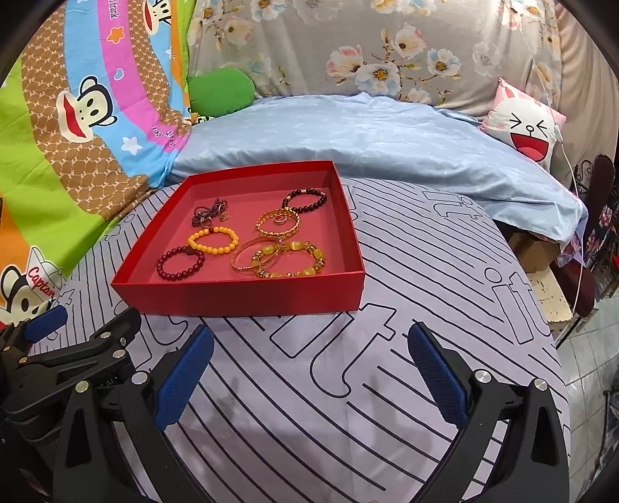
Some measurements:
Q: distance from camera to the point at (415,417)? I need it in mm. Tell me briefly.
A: The distance from the camera to the point at (415,417) is 135 mm.
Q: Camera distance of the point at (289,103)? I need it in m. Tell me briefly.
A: The camera sees the point at (289,103) at a depth of 0.903 m.
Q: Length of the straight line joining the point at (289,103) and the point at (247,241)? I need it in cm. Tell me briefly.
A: The point at (289,103) and the point at (247,241) sit about 91.3 cm from each other.
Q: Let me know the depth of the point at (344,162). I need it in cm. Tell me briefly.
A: Seen from the camera, the point at (344,162) lies at a depth of 43.6 cm.
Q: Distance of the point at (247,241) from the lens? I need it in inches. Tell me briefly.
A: The depth of the point at (247,241) is 11.3 in.
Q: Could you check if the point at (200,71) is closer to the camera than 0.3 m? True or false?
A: false
